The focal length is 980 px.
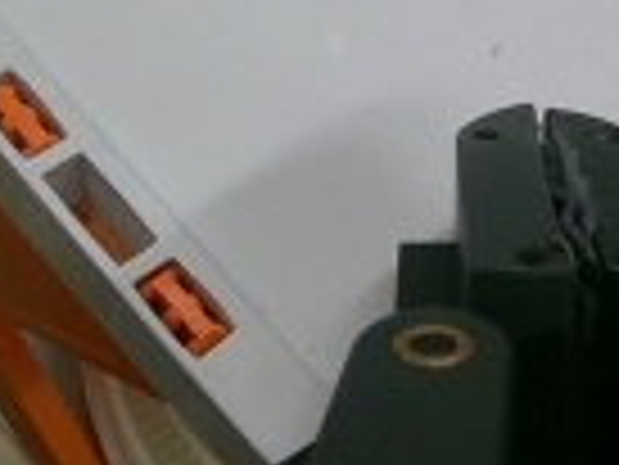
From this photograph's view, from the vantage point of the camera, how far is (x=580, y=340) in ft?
0.260

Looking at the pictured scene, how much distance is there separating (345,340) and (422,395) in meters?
0.022

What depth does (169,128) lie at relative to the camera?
0.365 ft

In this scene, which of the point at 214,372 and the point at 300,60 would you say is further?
the point at 300,60

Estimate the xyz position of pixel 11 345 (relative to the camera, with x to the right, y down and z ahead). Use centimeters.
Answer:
(-5.9, 2.2, 20.8)

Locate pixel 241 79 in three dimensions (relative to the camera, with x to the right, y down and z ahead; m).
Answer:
(-0.008, -0.018, 0.116)

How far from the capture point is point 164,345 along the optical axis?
0.317ft

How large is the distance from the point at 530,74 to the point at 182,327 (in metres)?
0.057

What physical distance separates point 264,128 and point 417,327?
0.045m

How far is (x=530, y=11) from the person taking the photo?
0.421 ft

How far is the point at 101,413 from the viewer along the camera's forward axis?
240 mm

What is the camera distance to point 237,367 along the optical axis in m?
0.088

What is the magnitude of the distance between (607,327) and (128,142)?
57mm

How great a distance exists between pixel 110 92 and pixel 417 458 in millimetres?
65

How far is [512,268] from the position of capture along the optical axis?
76mm

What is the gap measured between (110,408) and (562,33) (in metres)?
0.153

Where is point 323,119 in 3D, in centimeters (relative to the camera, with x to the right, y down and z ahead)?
(0.2, -1.3, 11.5)

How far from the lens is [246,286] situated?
103 mm

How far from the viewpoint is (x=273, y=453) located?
0.271ft
